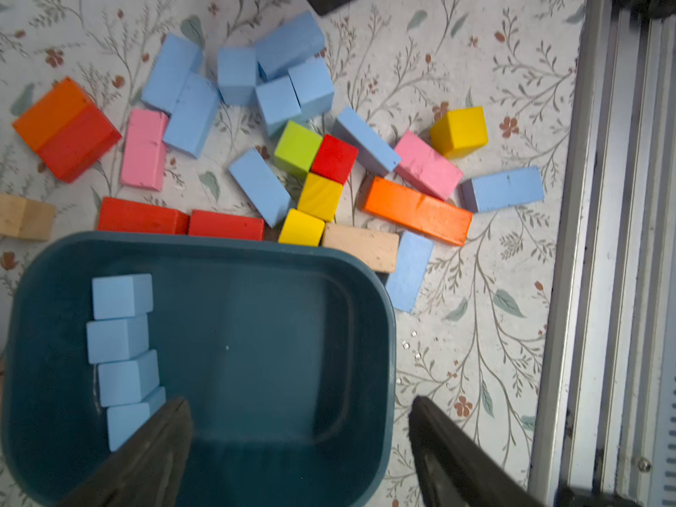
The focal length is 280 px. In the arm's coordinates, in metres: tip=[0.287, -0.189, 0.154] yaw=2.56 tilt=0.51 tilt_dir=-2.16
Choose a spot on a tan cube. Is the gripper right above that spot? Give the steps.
Tan cube: pixel (17, 217)
Spot straight below the gripper: (305, 323)
Gap right in the image ≈ -0.210 m
Gap up in the image ≈ 0.080 m
Image right, in the arm's axes = (cos(yaw), sin(yaw)) = (cos(2.56), sin(2.56)) = (-0.836, 0.549)
Image up, in the arm's axes = (-sin(yaw), cos(yaw)) = (-0.549, -0.836)
Move = gap right × image right + gap up × image up = -0.210 × (-0.836, 0.549) + 0.080 × (-0.549, -0.836) = (0.132, -0.182) m
New position = tip + move = (0.287, -0.189) + (0.132, -0.182) = (0.419, -0.371) m
Length of the move = √(0.132² + (-0.182)²) = 0.225 m
Lined up (within 0.02 m)? 0.225 ≥ 0.02, so no
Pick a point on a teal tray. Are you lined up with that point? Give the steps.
Teal tray: pixel (273, 324)
Spot straight below the gripper: (305, 323)
Gap right in the image ≈ -0.027 m
Gap up in the image ≈ -0.001 m
Image right, in the arm's axes = (cos(yaw), sin(yaw)) = (cos(2.56), sin(2.56)) = (-0.836, 0.549)
Image up, in the arm's axes = (-sin(yaw), cos(yaw)) = (-0.549, -0.836)
Move = gap right × image right + gap up × image up = -0.027 × (-0.836, 0.549) + (-0.001) × (-0.549, -0.836) = (0.023, -0.014) m
New position = tip + move = (0.287, -0.189) + (0.023, -0.014) = (0.310, -0.203) m
Length of the move = √(0.023² + (-0.014)²) = 0.027 m
Lined up (within 0.02 m)? 0.027 ≥ 0.02, so no
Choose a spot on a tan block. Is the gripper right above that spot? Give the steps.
Tan block: pixel (372, 245)
Spot straight below the gripper: (305, 323)
Gap right in the image ≈ 0.050 m
Gap up in the image ≈ 0.059 m
Image right, in the arm's axes = (cos(yaw), sin(yaw)) = (cos(2.56), sin(2.56)) = (-0.836, 0.549)
Image up, in the arm's axes = (-sin(yaw), cos(yaw)) = (-0.549, -0.836)
Move = gap right × image right + gap up × image up = 0.050 × (-0.836, 0.549) + 0.059 × (-0.549, -0.836) = (-0.074, -0.022) m
New position = tip + move = (0.287, -0.189) + (-0.074, -0.022) = (0.213, -0.211) m
Length of the move = √((-0.074)² + (-0.022)²) = 0.077 m
Lined up (within 0.02 m)? 0.077 ≥ 0.02, so no
